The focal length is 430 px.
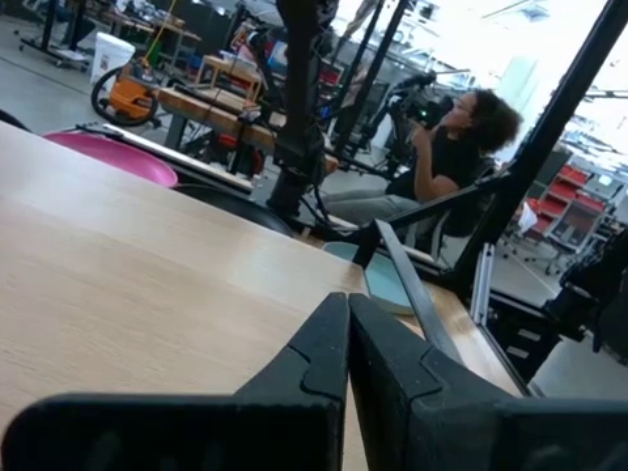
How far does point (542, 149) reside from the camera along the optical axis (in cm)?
78.4

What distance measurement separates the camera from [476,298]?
786 millimetres

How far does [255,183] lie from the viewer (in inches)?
32.42

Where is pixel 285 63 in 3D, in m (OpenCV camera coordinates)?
(-0.041, -0.252, 0.622)

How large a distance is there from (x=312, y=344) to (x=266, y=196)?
0.728m

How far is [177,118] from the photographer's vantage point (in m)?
1.904

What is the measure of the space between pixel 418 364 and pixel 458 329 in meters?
0.687

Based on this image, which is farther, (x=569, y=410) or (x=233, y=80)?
(x=233, y=80)

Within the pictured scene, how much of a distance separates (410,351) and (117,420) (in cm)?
5.0

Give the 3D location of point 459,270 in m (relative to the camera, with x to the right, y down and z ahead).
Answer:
(0.291, 0.069, 0.845)

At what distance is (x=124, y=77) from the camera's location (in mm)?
4408

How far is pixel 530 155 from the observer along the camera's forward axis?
0.786m

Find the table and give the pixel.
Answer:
(114, 281)

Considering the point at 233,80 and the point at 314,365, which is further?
the point at 233,80

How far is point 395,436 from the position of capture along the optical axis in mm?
66

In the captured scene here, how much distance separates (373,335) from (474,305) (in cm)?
76.9

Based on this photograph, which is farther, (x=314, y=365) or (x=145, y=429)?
(x=314, y=365)

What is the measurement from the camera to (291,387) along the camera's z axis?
2.36 inches
